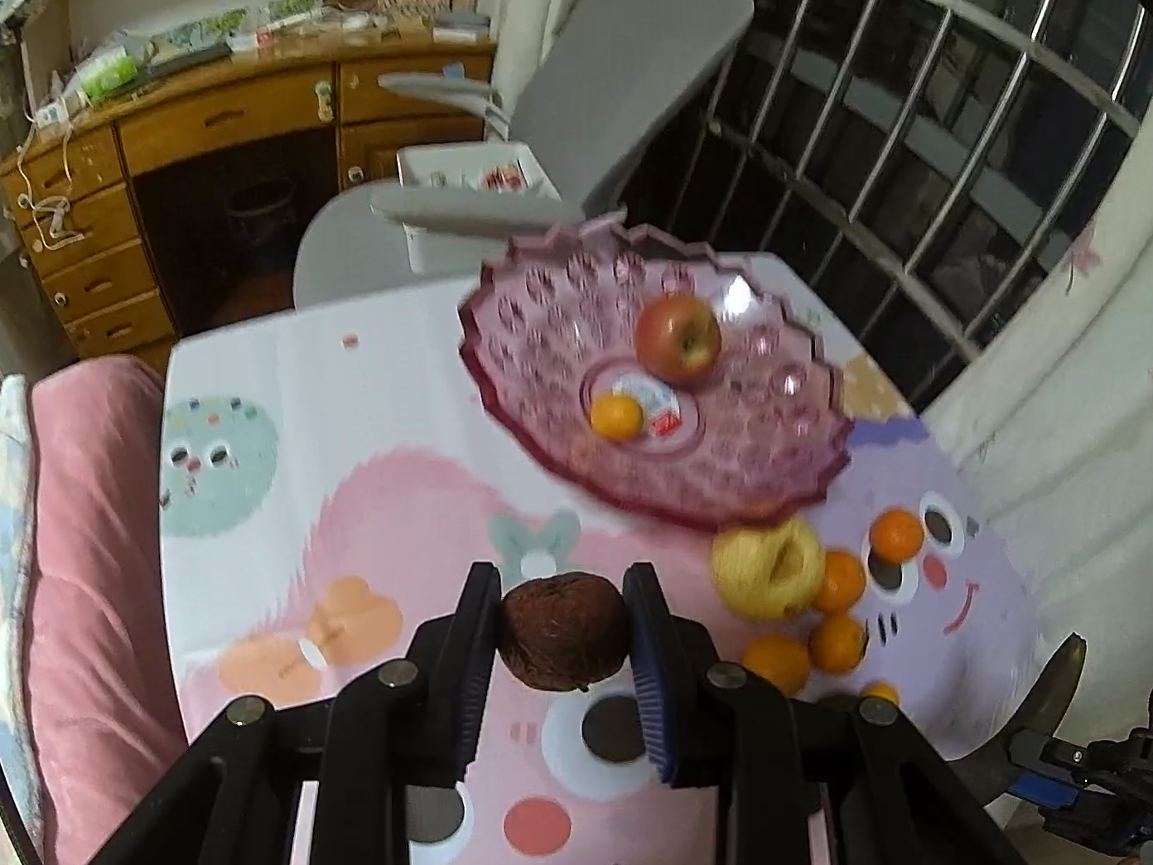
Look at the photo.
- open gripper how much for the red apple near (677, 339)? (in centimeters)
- 6.5 centimeters
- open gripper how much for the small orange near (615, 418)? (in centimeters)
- 3.7 centimeters
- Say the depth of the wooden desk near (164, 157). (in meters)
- 0.693 meters
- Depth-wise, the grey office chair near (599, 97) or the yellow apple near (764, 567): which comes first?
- the yellow apple
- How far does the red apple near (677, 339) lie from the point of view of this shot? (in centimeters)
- 34.7 centimeters
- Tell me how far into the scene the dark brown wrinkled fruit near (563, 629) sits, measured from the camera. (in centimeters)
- 10.5 centimeters
